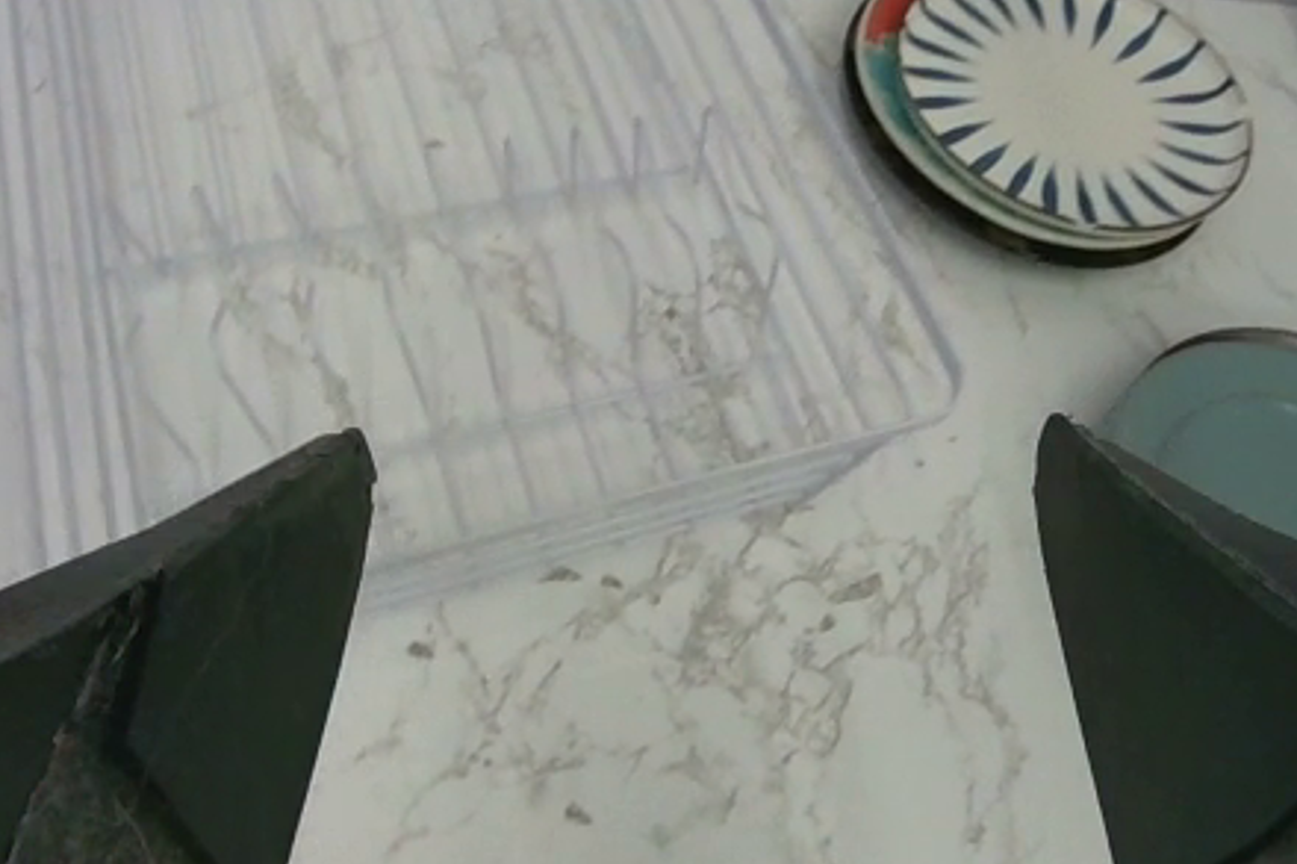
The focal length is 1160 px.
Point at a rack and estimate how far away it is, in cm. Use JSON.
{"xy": [417, 134], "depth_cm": 57.3}
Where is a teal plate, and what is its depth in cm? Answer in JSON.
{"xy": [1280, 426], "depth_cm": 56.6}
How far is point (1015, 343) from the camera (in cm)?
58.5
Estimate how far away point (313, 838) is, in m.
0.400
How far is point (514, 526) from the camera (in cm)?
47.6
